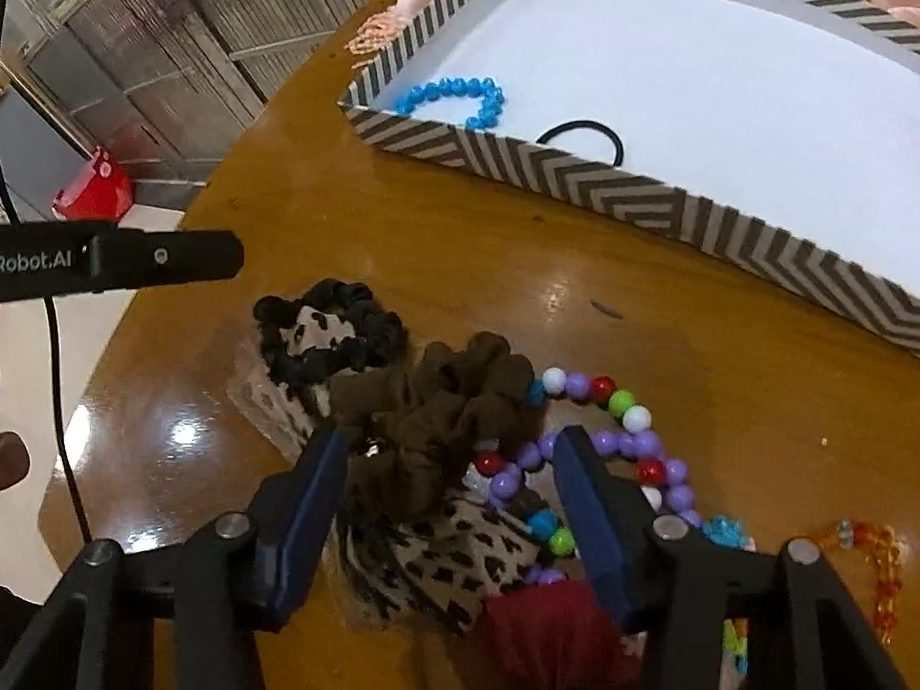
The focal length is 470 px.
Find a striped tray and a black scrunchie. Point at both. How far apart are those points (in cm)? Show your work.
Striped tray: pixel (773, 110), depth ≈ 18.9 cm
Black scrunchie: pixel (378, 343), depth ≈ 18.6 cm
Offset in the image plane ≈ 23.2 cm
Depth offset = 18.9 - 18.6 = 0.3 cm
Straight-line distance = √(offset in the image plane² + depth offset²) = √(23.2² + 0.3²) = 23.2 cm
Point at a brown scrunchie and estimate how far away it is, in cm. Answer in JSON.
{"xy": [426, 416], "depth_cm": 15.4}
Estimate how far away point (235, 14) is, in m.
0.886
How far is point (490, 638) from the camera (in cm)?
12.5
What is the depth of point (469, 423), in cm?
14.4
